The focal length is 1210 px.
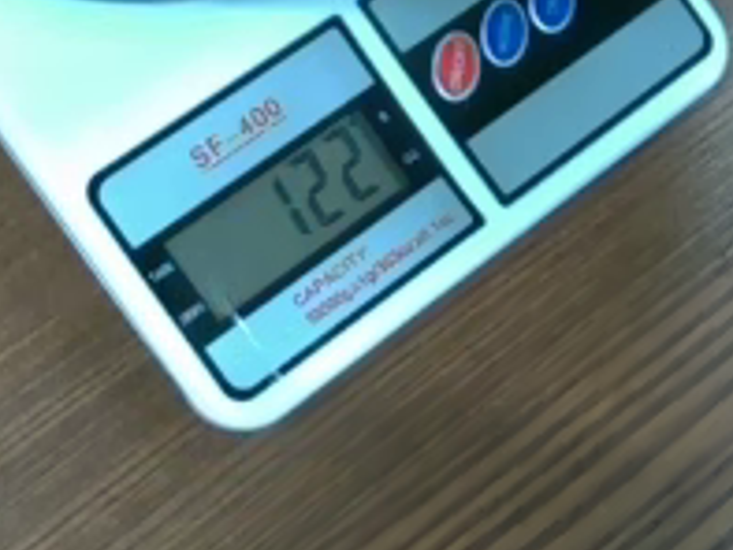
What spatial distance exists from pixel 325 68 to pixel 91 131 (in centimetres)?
5.2

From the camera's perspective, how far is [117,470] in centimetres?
25.3

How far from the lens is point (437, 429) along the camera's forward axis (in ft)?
0.89

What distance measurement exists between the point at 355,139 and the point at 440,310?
4.5 cm

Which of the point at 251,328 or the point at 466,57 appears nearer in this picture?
the point at 251,328

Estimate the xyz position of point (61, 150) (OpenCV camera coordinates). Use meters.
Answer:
(-0.063, -0.026, 0.243)

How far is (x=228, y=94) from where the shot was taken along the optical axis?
0.25m

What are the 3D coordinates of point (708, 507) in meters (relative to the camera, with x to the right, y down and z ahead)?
(0.075, 0.052, 0.280)

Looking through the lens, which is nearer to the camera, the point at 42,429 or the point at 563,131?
the point at 42,429

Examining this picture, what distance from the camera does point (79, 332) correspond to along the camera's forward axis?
0.846 ft

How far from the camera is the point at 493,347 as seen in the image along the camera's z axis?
0.908 ft

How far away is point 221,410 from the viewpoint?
244 mm

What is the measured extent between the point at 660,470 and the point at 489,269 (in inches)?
2.30

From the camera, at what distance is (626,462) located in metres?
0.28

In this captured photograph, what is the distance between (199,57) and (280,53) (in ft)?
0.06

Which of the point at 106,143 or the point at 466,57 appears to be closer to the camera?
the point at 106,143

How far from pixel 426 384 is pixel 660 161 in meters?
0.08

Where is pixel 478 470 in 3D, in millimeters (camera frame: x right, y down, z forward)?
(24, 43, 270)

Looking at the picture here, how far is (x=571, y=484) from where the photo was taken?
274 millimetres

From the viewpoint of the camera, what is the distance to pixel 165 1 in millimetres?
253
